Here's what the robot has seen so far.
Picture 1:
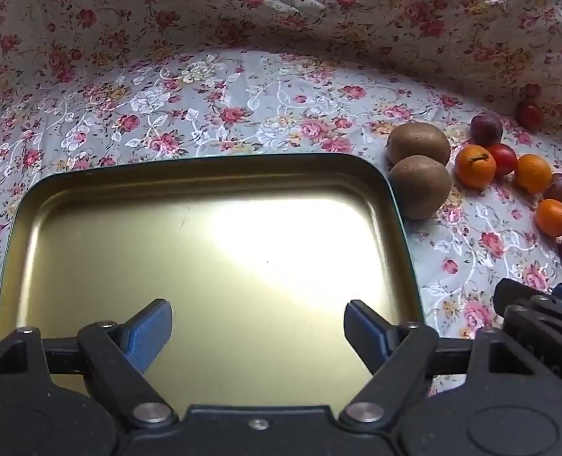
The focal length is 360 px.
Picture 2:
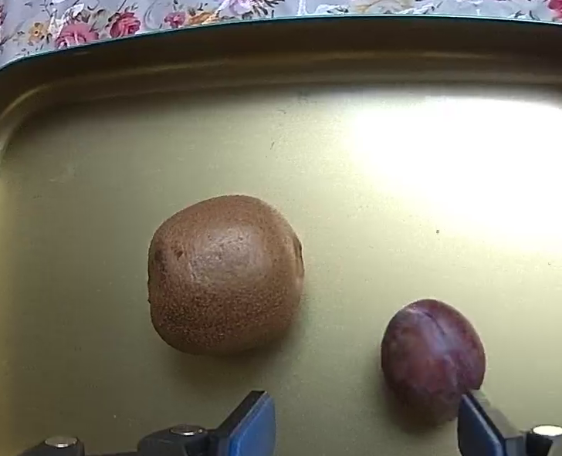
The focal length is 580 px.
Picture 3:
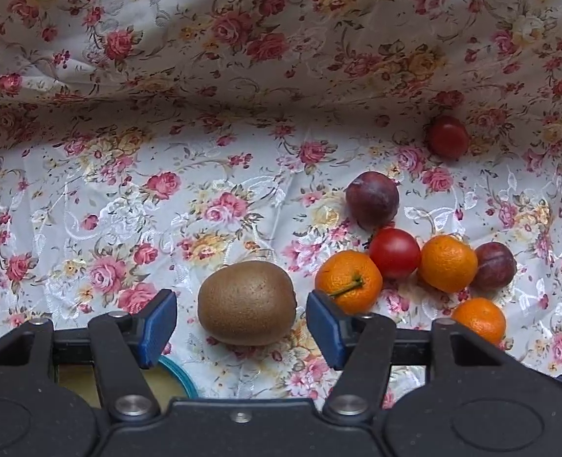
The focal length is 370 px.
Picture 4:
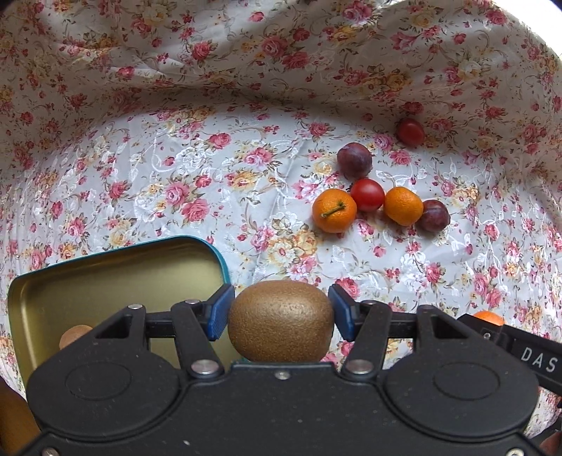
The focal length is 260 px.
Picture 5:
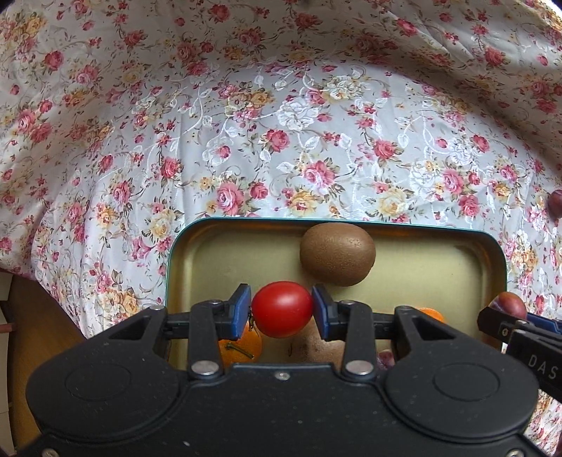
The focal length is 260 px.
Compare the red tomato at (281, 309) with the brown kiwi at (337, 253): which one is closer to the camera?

the red tomato

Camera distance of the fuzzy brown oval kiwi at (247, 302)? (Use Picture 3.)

8 inches

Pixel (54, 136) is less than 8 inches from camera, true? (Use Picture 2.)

no

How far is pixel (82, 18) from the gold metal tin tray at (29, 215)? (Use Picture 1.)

11 inches

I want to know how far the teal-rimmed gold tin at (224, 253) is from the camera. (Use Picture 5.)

9 inches

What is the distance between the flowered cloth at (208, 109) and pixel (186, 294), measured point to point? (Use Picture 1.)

8 inches

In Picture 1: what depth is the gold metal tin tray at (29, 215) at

10 inches

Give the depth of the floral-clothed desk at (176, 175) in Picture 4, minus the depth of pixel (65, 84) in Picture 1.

-5 inches

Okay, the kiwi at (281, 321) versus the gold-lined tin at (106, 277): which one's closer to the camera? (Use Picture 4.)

the kiwi

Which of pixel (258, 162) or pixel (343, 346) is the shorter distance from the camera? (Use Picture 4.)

pixel (343, 346)

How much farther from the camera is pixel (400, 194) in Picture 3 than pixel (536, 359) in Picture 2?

3 inches

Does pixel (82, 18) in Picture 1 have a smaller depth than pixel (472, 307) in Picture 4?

no

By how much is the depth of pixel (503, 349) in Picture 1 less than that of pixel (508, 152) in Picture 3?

8 inches

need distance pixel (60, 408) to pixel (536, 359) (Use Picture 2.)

8 inches

